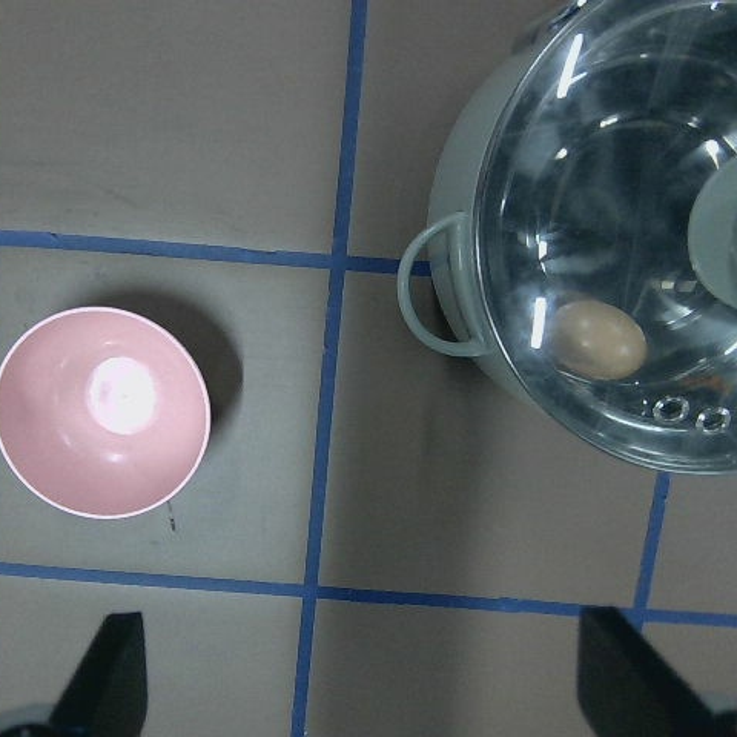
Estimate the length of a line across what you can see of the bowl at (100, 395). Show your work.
True size: about 13.2 cm
Edge pixels: (101, 307), (101, 518)
Apparent size = 518 - 307 = 211 px
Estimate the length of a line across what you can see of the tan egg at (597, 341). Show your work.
True size: about 5.4 cm
Edge pixels: (552, 326), (645, 357)
Apparent size = sqrt((645 - 552)^2 + (357 - 326)^2) = 98 px
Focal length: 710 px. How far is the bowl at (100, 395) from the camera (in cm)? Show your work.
Distance from the camera = focal length * true size / apparent size = 710 * 13.2 / 211 = 44.4 cm
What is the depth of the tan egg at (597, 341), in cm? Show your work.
Distance from the camera = focal length * true size / apparent size = 710 * 5.4 / 98 = 39.1 cm
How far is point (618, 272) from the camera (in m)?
0.415
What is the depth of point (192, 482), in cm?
50.0
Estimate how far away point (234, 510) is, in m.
0.503
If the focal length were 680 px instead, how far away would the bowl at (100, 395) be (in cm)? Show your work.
Distance from the camera = focal length * true size / apparent size = 680 * 13.2 / 211 = 42.5 cm
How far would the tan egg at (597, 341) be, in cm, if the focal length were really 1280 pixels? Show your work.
Distance from the camera = focal length * true size / apparent size = 1280 * 5.4 / 98 = 70.5 cm
